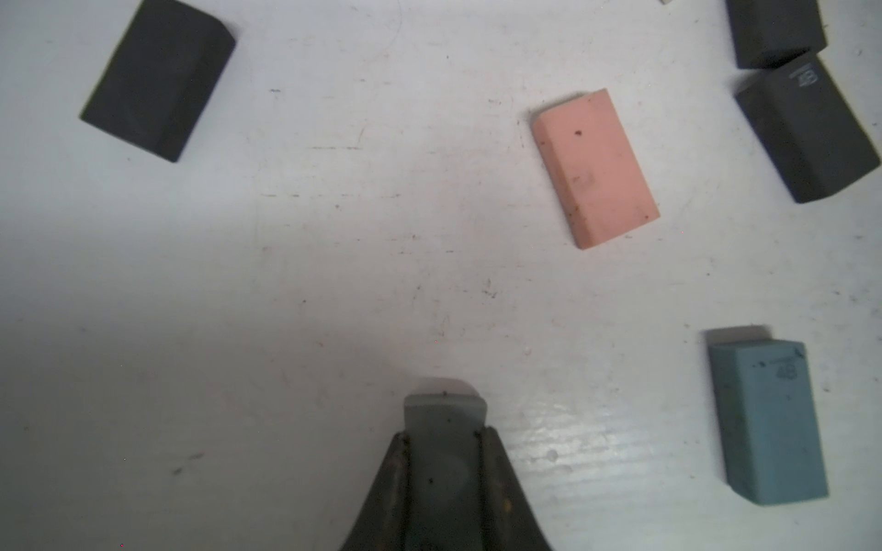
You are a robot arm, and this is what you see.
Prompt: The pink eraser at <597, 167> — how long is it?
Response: 4.3 cm

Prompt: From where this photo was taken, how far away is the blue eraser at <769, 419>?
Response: 9.5 cm

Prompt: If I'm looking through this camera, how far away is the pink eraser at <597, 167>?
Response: 9.8 cm

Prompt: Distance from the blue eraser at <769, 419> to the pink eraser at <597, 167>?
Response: 9.0 cm

